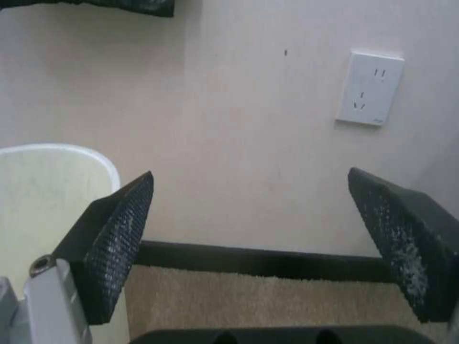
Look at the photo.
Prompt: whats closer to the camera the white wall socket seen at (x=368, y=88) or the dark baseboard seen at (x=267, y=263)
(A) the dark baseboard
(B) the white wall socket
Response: (B)

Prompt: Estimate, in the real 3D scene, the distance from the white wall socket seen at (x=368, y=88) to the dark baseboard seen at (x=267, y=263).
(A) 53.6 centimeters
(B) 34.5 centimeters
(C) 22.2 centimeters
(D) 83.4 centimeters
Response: (B)

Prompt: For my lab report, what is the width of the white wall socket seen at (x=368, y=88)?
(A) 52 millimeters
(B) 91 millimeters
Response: (B)

